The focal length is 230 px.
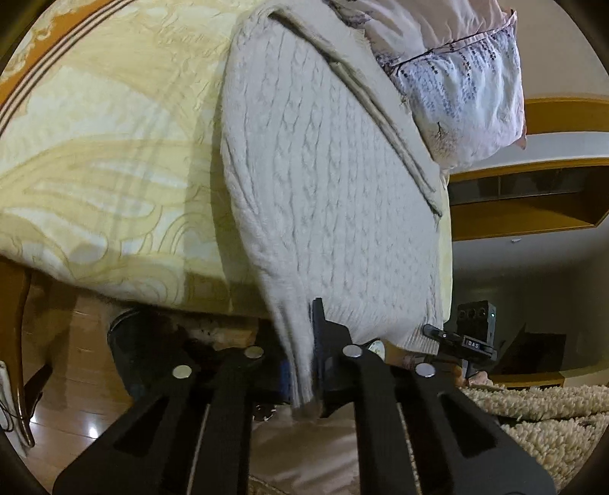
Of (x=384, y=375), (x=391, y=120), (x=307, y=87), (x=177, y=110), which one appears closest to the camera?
(x=384, y=375)

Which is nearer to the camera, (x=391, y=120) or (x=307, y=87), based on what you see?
(x=307, y=87)

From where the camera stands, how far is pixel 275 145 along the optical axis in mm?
126

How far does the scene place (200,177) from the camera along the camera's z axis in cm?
9.8

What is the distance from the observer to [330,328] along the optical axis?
0.097 meters

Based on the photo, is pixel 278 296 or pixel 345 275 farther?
pixel 345 275

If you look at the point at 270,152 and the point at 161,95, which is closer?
the point at 161,95

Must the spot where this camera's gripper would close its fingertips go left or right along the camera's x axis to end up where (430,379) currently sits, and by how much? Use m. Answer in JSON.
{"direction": "right", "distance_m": 0.041}

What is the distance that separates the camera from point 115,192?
0.225 ft

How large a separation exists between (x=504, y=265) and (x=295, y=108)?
3245 mm

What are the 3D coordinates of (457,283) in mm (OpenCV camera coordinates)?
(2320, 537, 2978)

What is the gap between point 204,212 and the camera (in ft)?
0.327

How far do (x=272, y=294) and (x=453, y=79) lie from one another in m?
0.537

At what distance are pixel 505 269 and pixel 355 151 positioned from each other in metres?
3.432

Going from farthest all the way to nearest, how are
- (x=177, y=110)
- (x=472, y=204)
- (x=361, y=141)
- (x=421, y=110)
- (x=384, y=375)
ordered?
(x=472, y=204) → (x=421, y=110) → (x=361, y=141) → (x=177, y=110) → (x=384, y=375)

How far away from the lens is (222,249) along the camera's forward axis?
0.105 meters

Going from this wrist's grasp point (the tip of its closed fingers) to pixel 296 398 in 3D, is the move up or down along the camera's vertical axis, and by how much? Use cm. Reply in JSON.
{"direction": "down", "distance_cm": 2.0}

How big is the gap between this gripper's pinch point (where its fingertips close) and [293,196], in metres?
0.066

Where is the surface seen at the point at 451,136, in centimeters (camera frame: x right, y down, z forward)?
(36.6, -27.4, 44.8)

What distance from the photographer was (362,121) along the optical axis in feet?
0.732

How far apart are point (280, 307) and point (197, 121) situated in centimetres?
9.6

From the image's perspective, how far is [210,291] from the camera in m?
0.100

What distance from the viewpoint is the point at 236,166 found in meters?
0.095

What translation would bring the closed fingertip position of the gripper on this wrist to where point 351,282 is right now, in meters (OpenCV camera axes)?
(0.037, -0.008, 0.046)

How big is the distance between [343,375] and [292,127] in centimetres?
14.2

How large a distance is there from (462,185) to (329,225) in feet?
5.735

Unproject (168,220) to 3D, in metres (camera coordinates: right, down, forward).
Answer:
(-0.056, -0.011, 0.086)
